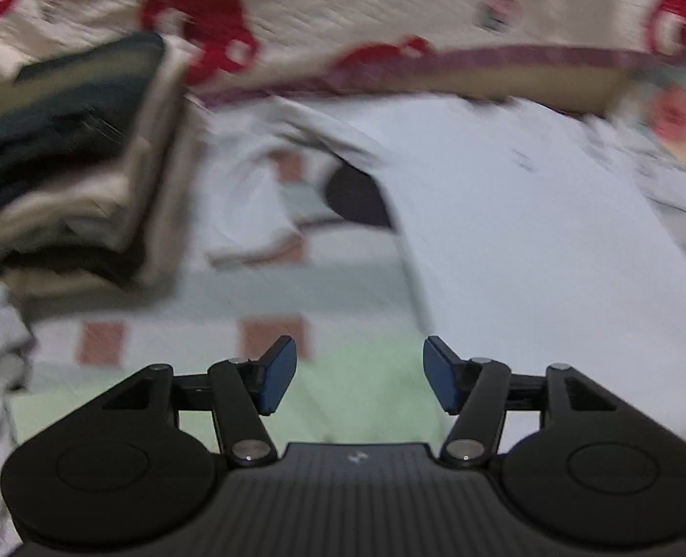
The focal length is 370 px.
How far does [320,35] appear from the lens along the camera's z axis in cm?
51.8

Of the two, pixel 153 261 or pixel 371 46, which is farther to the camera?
pixel 371 46

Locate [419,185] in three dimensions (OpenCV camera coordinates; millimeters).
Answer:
(101, -123, 464)

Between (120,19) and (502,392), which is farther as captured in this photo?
(120,19)

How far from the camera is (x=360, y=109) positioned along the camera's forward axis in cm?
57.6

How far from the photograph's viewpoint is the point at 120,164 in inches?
10.07

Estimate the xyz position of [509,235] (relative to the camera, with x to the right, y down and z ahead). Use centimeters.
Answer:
(21.1, -5.3, 42.7)

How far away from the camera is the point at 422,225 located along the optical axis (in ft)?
1.42

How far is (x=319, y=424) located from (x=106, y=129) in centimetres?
31.9

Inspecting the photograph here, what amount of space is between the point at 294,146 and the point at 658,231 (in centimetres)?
61.9

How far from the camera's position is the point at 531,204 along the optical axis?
1.499 ft

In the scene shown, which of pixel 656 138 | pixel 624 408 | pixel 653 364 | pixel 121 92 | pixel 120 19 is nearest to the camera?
pixel 624 408

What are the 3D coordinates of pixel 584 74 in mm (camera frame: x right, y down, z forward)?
(500, -419, 546)

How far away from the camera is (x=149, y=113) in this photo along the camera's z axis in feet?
1.03

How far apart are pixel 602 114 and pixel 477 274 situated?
24.65 inches

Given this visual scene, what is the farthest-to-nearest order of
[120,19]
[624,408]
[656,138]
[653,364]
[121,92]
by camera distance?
[656,138] > [120,19] > [653,364] > [121,92] > [624,408]

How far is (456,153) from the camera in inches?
19.44

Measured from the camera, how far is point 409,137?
1.662 ft

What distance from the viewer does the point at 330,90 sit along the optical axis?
610mm

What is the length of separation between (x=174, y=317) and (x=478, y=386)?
35.5 centimetres

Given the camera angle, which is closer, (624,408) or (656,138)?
(624,408)

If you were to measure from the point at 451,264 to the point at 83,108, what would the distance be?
1.360 feet

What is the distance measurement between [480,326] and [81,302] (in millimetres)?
470
